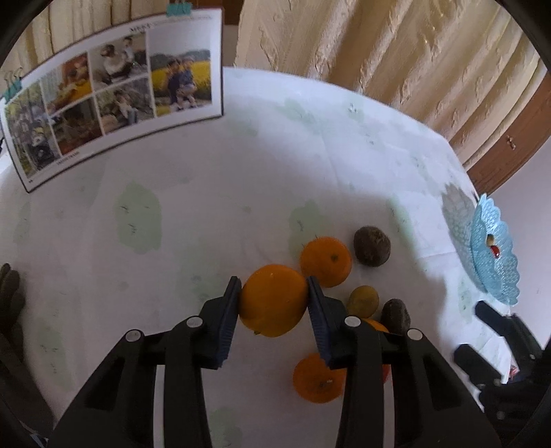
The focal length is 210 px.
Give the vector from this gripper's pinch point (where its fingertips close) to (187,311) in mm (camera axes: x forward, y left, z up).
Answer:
(5, 61, -25)

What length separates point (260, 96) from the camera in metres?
0.264

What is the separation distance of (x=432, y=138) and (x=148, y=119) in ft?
1.843

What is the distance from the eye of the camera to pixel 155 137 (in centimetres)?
19.7

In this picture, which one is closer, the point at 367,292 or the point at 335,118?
the point at 367,292

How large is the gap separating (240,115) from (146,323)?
0.245 meters

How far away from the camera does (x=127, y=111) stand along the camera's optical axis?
16.4 cm

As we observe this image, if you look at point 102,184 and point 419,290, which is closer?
point 102,184

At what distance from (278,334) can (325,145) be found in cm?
22.0

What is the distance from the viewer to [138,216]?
0.156 meters

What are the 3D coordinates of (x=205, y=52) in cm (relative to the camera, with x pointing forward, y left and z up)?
(16.1, 7.3, 18.8)

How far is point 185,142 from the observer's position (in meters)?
0.201

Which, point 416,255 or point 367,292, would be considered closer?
point 367,292

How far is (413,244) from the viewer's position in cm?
20.9

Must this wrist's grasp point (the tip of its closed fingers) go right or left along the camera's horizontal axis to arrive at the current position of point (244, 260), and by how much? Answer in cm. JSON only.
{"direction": "left", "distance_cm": 2.2}

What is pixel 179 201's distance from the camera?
0.562 ft

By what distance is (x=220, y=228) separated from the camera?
0.169 m

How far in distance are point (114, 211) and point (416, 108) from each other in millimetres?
927

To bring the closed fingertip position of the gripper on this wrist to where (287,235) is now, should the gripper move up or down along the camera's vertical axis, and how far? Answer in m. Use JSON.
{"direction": "up", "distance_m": 0.028}

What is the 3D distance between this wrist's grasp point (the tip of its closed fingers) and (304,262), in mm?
33

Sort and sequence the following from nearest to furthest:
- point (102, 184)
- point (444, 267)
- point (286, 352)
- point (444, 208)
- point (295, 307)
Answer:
point (295, 307), point (286, 352), point (102, 184), point (444, 267), point (444, 208)

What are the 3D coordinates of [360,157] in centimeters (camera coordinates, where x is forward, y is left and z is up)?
(25.1, -11.5, 9.2)

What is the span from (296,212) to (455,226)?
286mm

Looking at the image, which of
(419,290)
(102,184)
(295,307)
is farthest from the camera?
(419,290)

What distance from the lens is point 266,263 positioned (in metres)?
0.165

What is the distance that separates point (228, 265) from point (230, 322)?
0.243 ft

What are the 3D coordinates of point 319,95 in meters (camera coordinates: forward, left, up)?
(0.292, -0.076, 0.215)
